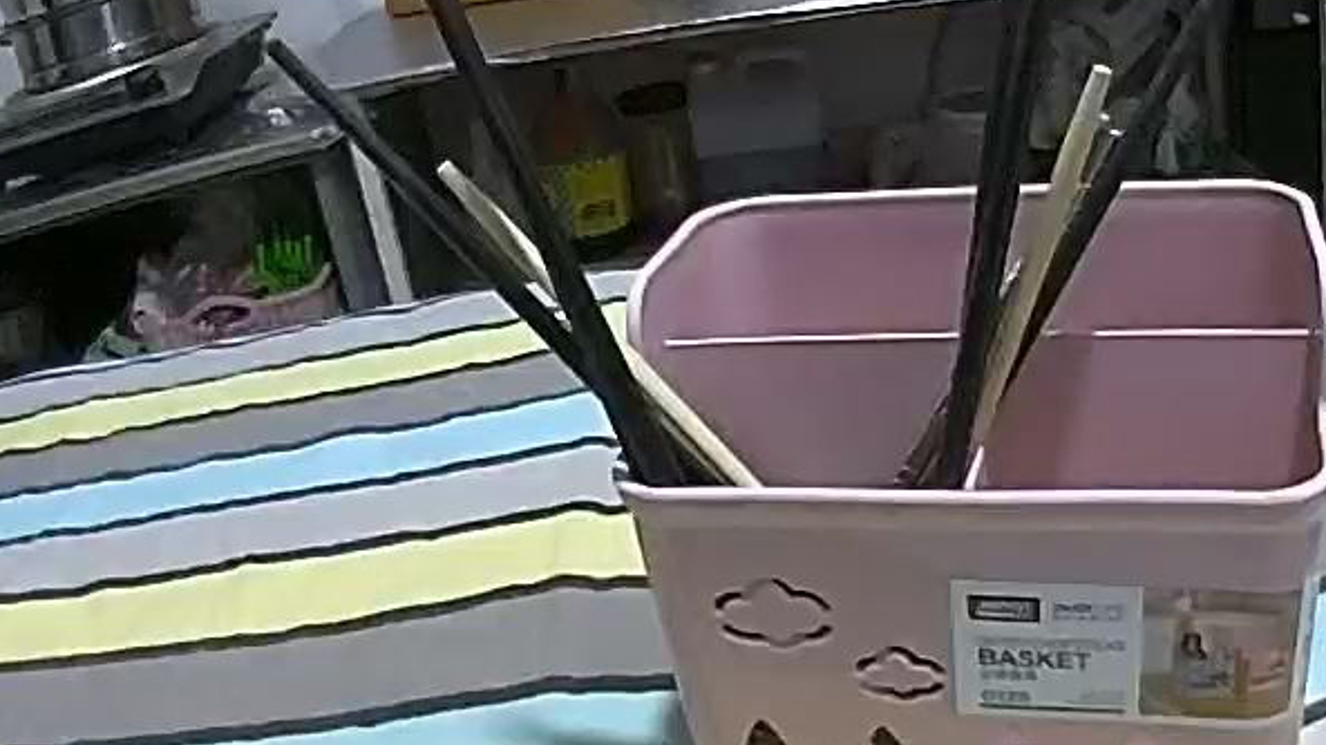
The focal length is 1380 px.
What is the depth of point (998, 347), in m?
0.275
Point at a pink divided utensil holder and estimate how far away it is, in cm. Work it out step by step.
Position in the image: (1036, 674)
Opposite edges: (642, 548), (1315, 548)
Apparent size = 1315 − 642 = 673 px
Real size ≈ 13.6 cm
Depth = focal length × real size ÷ apparent size = 1380 × 13.6 ÷ 673 = 27.9 cm
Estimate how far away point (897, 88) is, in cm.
163.5
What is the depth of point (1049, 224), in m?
0.266
